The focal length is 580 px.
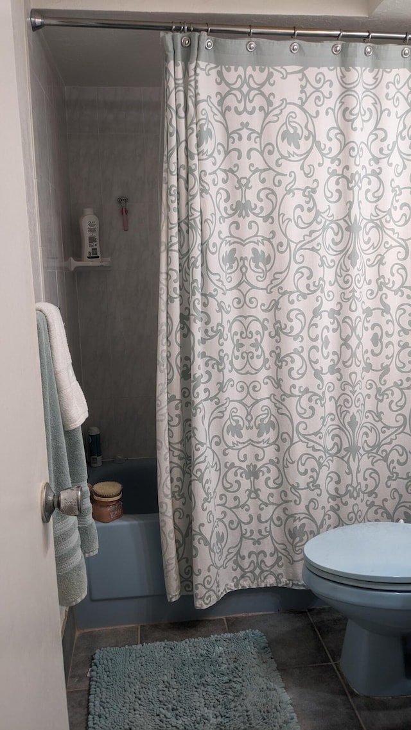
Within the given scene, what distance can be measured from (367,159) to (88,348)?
1.54m

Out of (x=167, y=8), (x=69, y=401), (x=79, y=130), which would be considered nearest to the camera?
(x=69, y=401)

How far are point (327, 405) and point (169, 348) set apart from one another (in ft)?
2.03

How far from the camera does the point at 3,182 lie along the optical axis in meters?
0.73

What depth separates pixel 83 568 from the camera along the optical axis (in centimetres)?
152

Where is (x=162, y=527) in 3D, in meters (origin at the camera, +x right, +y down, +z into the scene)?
(-0.15, 0.58, 2.05)

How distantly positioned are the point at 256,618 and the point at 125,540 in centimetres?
60

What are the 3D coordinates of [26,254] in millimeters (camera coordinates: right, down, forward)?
(-282, -175, 909)

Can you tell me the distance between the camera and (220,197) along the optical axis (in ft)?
6.38

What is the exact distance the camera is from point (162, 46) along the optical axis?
1928 mm

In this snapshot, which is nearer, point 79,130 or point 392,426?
point 392,426

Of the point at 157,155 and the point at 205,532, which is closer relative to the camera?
the point at 205,532

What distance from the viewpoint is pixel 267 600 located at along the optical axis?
2.26 m

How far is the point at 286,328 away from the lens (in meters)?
2.04

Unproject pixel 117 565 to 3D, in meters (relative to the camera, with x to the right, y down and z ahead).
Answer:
(-0.33, 0.75, 2.14)

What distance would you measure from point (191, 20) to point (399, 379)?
146 centimetres

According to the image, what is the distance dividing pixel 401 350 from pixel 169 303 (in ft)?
2.88

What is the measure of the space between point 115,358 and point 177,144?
1.23 meters

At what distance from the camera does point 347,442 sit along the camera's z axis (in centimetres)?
215

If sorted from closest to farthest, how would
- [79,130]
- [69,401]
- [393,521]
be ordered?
[69,401], [393,521], [79,130]

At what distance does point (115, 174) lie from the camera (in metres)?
2.72

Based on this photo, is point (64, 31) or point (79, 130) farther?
point (79, 130)

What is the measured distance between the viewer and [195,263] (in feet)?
6.31
